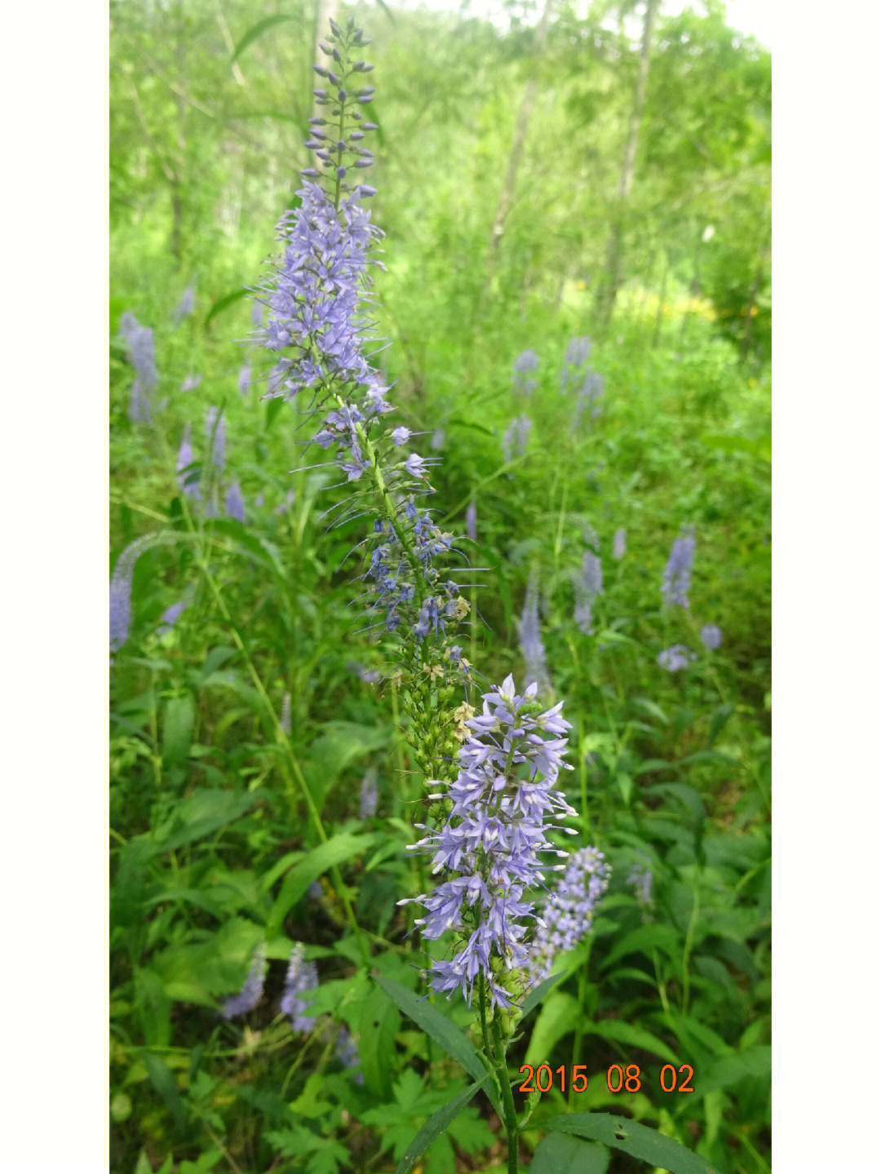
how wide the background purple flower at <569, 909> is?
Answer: 1.7 centimeters
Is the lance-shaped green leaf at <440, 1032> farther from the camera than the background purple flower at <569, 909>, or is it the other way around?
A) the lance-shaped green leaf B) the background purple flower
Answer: B
